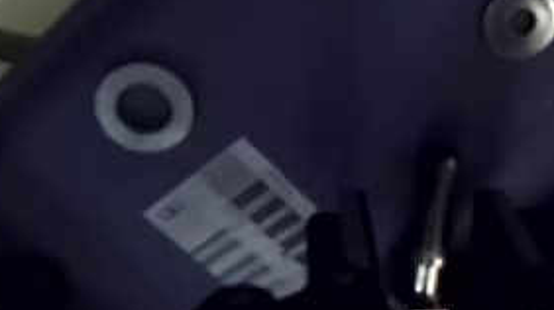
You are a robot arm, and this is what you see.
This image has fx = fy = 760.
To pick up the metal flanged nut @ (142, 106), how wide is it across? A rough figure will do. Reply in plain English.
To fit around the metal flanged nut @ (142, 106), the fingers should spread 2 cm.
